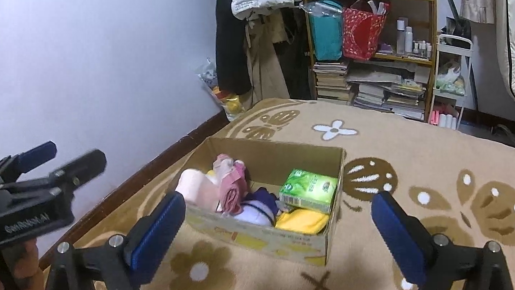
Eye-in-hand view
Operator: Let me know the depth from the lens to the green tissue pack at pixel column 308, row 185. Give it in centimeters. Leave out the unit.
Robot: 30.8
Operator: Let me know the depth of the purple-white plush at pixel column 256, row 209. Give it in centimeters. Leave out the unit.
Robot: 32.0
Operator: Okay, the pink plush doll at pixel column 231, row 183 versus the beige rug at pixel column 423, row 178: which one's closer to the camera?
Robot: pink plush doll
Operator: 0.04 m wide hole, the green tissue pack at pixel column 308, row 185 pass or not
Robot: no
